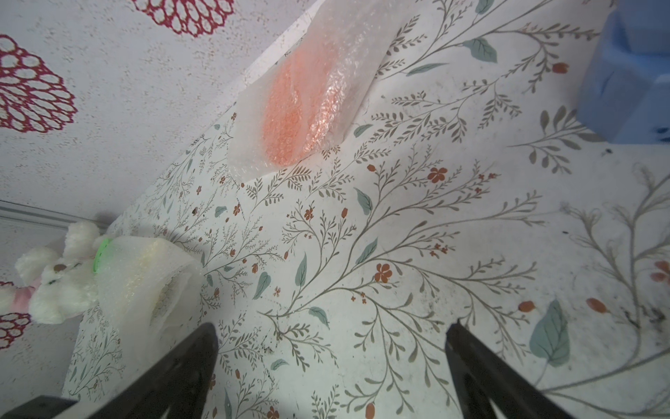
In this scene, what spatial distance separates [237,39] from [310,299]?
0.440 metres

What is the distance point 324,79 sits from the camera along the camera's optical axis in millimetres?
240

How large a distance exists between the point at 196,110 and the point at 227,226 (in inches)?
12.27

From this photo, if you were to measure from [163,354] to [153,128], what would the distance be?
1.439ft

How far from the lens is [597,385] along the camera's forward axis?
4.77 inches

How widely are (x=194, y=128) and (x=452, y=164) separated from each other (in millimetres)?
568

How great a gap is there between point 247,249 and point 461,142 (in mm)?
271

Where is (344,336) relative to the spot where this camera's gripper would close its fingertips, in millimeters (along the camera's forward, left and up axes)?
(109, -11, -56)

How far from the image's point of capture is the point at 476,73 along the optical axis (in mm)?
207

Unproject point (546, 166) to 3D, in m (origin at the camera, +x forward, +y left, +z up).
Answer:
(0.159, -0.146, 0.025)

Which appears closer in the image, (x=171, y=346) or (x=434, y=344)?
(x=434, y=344)

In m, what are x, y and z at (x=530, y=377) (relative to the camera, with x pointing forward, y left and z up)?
(0.135, -0.115, -0.093)

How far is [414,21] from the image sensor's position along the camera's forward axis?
26.5cm

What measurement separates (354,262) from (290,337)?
0.322 ft

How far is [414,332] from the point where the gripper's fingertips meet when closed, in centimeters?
10.8

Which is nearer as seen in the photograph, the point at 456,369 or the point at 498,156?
the point at 456,369

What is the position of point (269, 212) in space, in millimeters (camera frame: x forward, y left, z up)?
(310, 83, -8)

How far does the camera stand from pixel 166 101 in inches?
19.15

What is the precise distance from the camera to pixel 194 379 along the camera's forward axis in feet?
0.269

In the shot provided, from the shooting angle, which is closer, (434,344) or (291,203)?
(434,344)

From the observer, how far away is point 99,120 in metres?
0.487

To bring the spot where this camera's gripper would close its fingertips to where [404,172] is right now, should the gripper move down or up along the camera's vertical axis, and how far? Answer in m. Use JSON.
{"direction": "up", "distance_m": 0.080}

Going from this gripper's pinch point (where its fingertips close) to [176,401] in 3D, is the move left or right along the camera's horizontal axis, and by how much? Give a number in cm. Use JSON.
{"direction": "left", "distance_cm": 5.2}

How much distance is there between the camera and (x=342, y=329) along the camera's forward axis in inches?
8.17

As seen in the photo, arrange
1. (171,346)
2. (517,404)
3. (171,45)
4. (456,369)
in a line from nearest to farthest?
(517,404), (456,369), (171,346), (171,45)

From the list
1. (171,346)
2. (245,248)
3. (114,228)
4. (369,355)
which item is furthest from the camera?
(114,228)

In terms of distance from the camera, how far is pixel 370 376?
183mm
